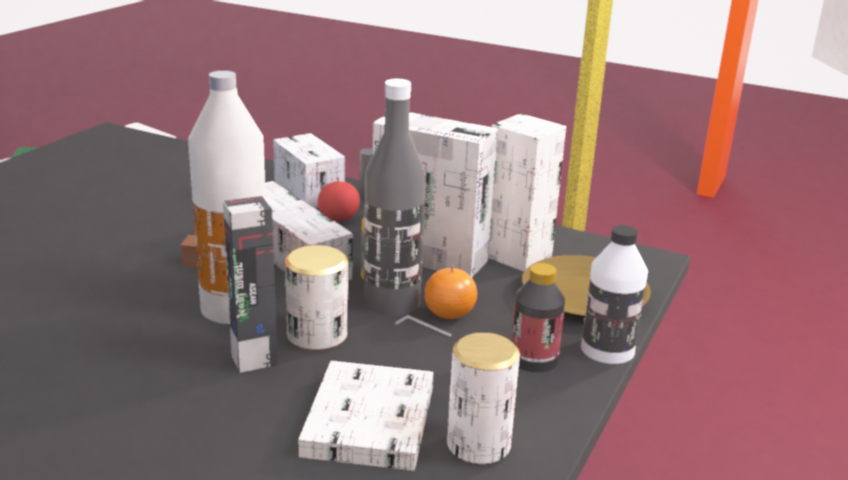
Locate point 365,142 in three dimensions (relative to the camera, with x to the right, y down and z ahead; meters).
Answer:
(-0.269, -0.449, 4.325)

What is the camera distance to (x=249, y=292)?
1.054 metres

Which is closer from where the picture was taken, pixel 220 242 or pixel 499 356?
pixel 499 356

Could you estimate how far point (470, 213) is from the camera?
1281 millimetres

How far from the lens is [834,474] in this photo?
2312mm

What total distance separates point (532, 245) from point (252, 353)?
17.74 inches

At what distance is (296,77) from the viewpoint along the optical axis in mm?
5231

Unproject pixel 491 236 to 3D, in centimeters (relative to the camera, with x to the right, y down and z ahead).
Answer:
(9.8, -0.5, 136.8)

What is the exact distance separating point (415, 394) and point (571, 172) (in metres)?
2.309

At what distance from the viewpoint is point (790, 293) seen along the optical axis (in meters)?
3.155

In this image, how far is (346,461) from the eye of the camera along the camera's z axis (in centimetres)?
95.4

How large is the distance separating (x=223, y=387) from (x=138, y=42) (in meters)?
5.147

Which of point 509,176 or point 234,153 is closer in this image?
point 234,153

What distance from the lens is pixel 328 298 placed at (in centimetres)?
111.1

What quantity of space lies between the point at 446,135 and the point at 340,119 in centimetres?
341.1

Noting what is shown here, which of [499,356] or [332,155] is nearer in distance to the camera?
[499,356]

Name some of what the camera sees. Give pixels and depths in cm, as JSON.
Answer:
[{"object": "bottle", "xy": [615, 299], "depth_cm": 110.4}]

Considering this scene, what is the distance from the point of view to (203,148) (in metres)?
1.093
